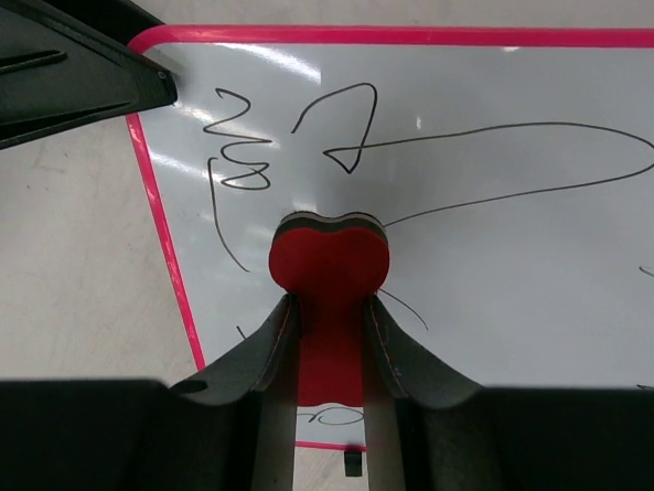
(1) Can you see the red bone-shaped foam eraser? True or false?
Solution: True.
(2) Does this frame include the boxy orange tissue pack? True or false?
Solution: False.
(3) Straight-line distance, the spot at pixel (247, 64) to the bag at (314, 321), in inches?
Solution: The camera can't see the bag from here.
